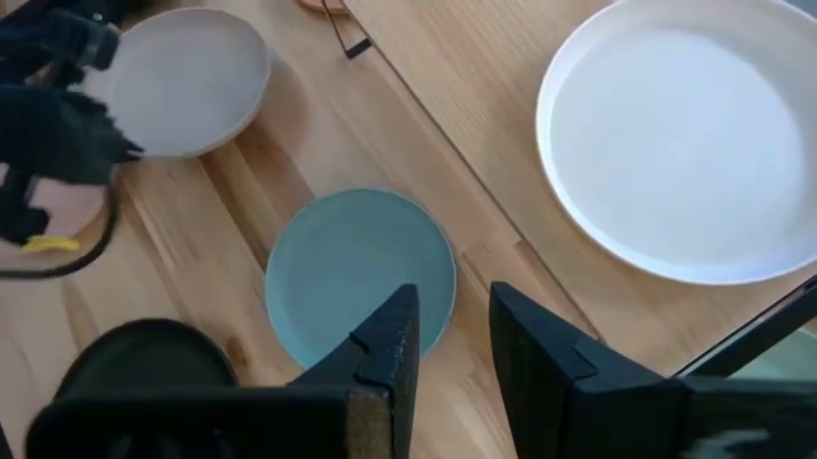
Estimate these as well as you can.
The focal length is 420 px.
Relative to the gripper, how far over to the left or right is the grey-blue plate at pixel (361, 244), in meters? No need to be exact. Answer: left by 0.07
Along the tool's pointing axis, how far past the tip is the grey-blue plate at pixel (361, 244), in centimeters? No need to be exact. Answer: 29
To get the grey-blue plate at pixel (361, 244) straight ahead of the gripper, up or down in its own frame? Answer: down
